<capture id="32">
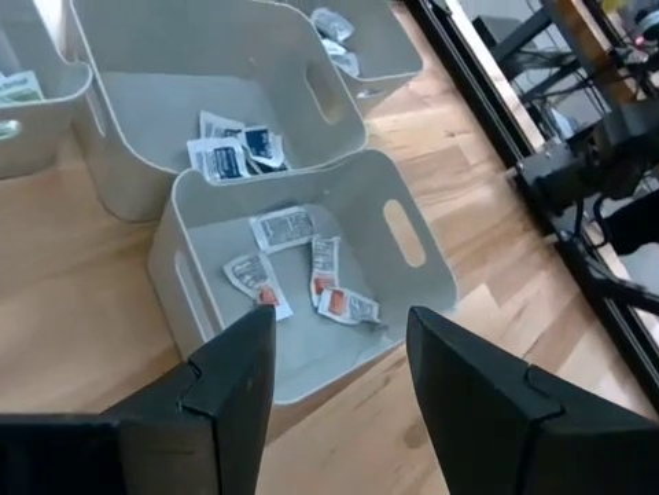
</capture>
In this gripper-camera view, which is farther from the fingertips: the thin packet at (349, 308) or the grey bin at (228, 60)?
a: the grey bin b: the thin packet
a: the grey bin
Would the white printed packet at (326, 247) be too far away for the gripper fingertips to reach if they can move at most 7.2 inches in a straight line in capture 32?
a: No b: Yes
b: Yes
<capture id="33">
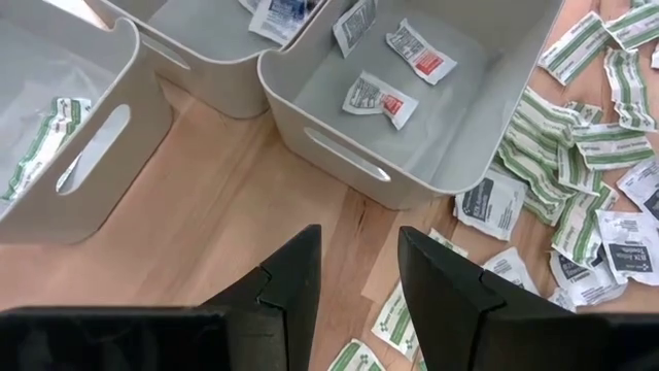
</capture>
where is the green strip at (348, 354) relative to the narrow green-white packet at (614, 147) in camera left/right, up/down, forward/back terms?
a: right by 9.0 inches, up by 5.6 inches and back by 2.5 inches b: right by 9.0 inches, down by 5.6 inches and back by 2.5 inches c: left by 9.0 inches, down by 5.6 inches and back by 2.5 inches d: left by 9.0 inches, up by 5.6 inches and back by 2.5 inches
c: left by 9.0 inches, down by 5.6 inches and back by 2.5 inches
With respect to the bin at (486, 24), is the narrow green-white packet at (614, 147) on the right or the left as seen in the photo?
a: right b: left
a: right
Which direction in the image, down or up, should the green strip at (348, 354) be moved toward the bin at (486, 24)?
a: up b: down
a: up
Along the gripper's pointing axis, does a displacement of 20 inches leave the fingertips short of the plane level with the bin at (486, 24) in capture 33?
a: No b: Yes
a: No
